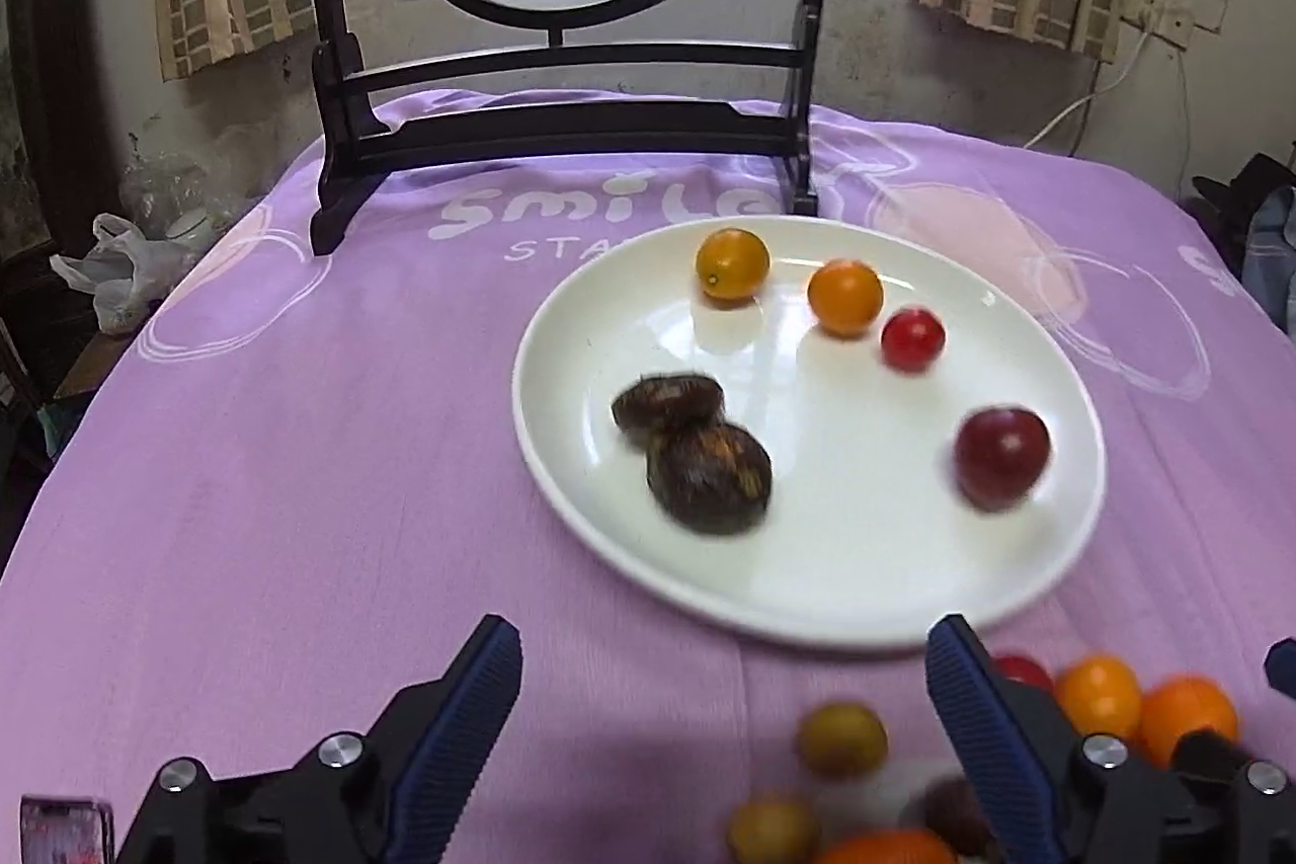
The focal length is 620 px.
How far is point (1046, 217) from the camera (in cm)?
41.7
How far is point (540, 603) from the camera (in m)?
0.211
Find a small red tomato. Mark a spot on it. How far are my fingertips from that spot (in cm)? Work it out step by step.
Where the fingertips would meet: at (720, 626), depth ≈ 13.1 cm
Small red tomato: at (910, 337), depth ≈ 28.2 cm
Forward = object depth - fingertip depth = 28.2 - 13.1 = 15.1 cm
Right of the fingertips ≈ 9.0 cm
Down from the fingertips ≈ -9.5 cm
Straight-line distance = √(forward² + right² + down²) = √(15.1² + 9.0² + (-9.5)²) = 20.0 cm
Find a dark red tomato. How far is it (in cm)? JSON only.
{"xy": [1001, 457], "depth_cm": 22.1}
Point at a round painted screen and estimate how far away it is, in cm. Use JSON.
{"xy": [568, 52], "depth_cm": 34.3}
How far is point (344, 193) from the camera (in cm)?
37.3
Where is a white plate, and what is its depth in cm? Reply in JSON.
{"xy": [832, 599], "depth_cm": 21.4}
